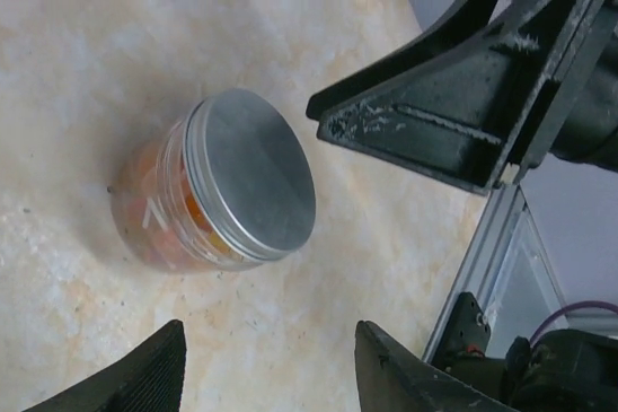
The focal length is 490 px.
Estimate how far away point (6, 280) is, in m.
0.22
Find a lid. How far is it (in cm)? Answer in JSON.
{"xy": [247, 166], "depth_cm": 22.4}
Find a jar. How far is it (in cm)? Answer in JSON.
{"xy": [214, 192], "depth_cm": 20.6}
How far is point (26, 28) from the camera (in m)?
0.23
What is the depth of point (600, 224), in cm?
61.7
